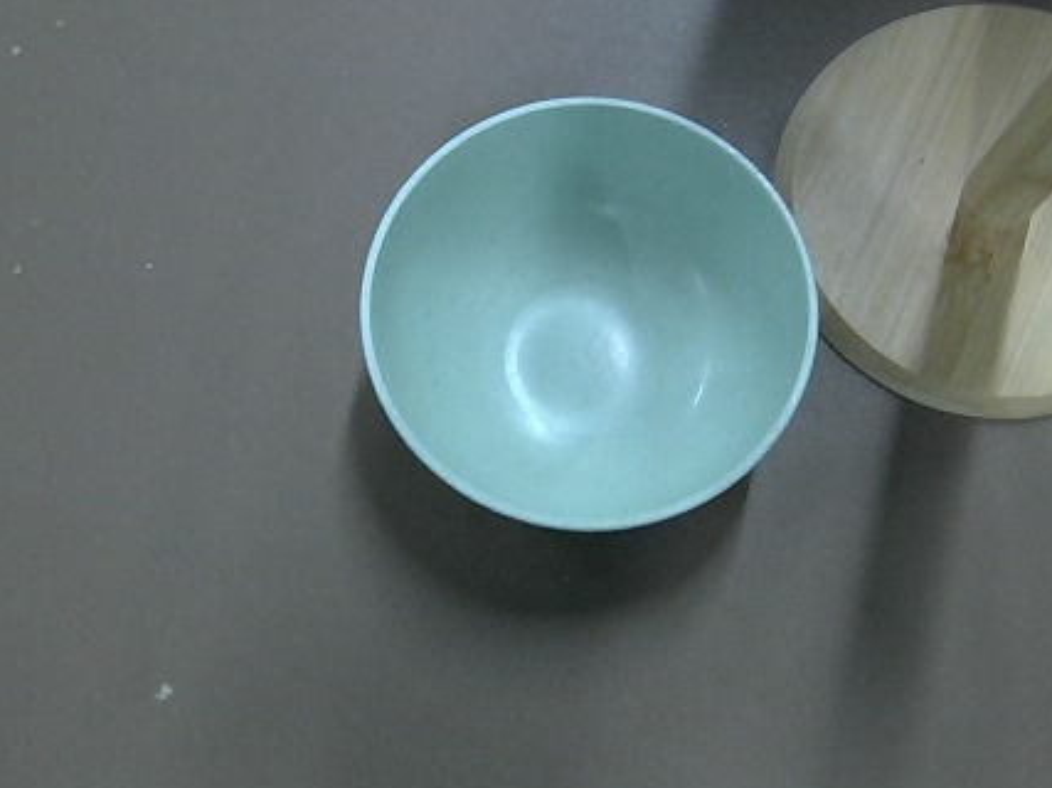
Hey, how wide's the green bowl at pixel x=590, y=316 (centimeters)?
Around 13.4 cm
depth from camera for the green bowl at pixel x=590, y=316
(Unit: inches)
Around 15.0 in
